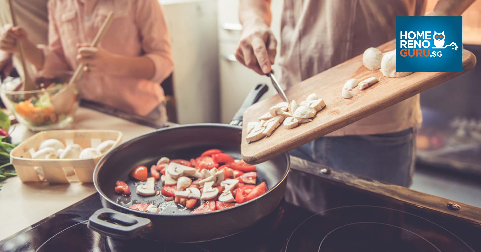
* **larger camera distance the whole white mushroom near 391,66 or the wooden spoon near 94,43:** the wooden spoon
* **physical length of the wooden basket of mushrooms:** 198 mm
